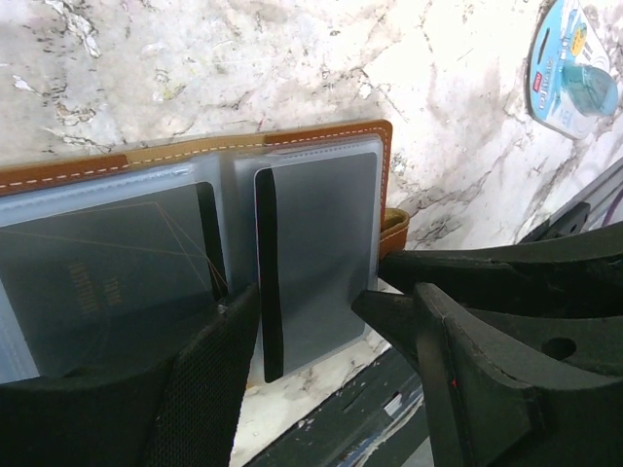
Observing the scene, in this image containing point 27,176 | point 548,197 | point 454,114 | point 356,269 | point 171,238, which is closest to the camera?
point 27,176

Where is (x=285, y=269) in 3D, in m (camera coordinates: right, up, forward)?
(-0.009, -0.013, 0.154)

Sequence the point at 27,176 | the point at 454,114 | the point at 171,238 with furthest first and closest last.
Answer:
the point at 454,114 > the point at 171,238 > the point at 27,176

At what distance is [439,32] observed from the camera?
19.0 centimetres

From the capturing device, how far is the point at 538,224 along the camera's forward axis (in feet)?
1.167

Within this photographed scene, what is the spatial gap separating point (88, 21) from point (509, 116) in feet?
0.781

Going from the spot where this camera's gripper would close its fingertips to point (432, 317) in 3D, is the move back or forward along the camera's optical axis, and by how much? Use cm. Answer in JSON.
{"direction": "back", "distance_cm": 3.3}

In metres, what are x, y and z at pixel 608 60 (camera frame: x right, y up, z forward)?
(0.259, 0.151, 0.341)

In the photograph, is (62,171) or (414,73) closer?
(62,171)

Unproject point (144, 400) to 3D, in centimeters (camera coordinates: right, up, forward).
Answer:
(-2.7, -2.7, 7.1)

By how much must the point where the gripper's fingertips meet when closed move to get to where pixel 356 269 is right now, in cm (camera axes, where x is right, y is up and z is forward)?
(1.0, 0.5, 2.4)

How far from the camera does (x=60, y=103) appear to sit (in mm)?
109

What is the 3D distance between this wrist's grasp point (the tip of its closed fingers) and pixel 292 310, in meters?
0.023

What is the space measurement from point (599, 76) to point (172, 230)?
0.327 metres

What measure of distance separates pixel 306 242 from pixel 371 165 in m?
0.038

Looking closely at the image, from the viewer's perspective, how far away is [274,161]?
0.452ft

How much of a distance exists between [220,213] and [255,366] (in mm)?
66

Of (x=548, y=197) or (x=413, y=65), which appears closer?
(x=413, y=65)

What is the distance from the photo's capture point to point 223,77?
13.3 centimetres

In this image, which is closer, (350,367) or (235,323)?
(235,323)

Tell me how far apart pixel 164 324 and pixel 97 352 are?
18mm

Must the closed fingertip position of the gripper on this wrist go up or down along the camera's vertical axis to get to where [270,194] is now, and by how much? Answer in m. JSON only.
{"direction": "up", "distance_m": 0.033}

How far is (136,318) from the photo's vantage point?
4.95 inches

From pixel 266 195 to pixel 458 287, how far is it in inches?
3.52

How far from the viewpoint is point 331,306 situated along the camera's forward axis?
0.567 feet

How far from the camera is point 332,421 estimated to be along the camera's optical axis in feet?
0.770

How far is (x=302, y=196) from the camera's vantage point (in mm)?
147
